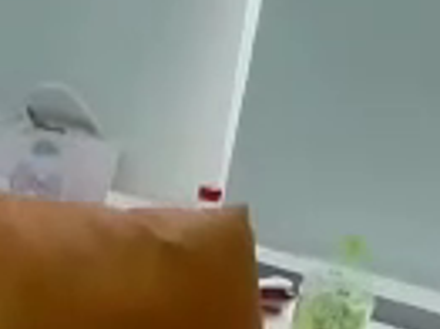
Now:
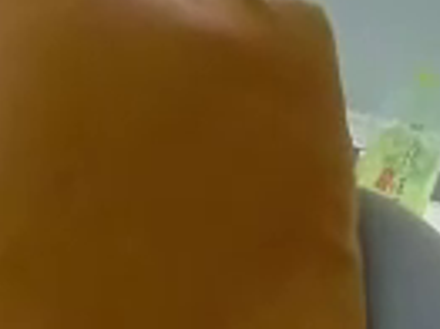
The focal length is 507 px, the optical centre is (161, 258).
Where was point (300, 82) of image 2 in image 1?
[216, 321]
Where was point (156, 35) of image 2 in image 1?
[83, 317]
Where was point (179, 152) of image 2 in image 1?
out of view
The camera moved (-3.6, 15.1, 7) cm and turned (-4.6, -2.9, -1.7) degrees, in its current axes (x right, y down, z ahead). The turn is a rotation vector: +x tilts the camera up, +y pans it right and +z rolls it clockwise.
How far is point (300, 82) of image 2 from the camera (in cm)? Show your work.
Match in image 1: (216, 321)
Lens distortion: too large to triangulate
Estimated depth ≈ 35.7 cm
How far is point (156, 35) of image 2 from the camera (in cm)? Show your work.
Match in image 1: (83, 317)
Lens distortion: too large to triangulate
Estimated depth ≈ 30.0 cm
